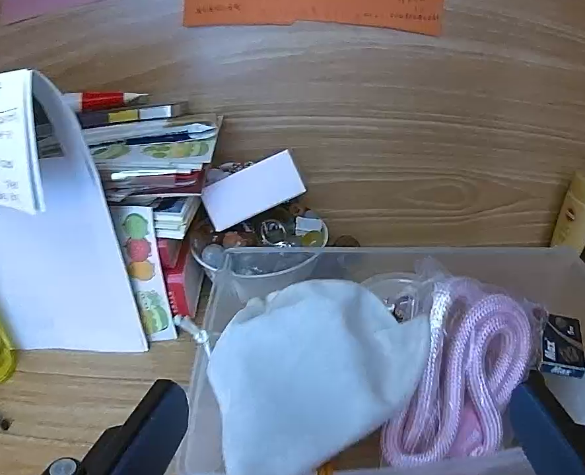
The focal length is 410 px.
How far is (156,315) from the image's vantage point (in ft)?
0.93

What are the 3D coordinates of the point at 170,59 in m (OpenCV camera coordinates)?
(-0.102, -0.145, 0.299)

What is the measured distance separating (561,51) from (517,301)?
26.7 cm

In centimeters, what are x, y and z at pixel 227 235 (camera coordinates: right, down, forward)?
(-4.7, -0.2, 29.1)

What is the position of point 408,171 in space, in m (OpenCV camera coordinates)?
(0.104, -0.062, 0.356)

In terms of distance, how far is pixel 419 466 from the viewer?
132 mm

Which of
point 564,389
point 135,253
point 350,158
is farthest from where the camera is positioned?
point 350,158

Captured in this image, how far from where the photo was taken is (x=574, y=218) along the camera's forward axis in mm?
337

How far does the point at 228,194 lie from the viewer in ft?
0.94

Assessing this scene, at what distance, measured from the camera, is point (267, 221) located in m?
0.30

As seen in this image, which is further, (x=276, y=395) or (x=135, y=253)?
(x=135, y=253)

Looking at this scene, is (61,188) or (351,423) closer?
(351,423)

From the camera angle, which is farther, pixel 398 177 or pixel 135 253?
pixel 398 177

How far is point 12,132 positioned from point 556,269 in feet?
1.17

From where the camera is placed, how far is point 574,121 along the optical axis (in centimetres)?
32.6

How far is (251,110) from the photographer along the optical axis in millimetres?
326

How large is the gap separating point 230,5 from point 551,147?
1.073ft

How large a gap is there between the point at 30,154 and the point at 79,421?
176 mm

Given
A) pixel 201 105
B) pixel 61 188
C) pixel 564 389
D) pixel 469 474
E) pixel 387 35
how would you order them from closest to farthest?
1. pixel 469 474
2. pixel 564 389
3. pixel 61 188
4. pixel 387 35
5. pixel 201 105

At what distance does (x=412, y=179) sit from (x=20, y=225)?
1.067ft

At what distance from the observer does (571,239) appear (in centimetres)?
34.4

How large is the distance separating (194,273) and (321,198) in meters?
0.13

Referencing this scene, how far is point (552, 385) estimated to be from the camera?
18.0 cm
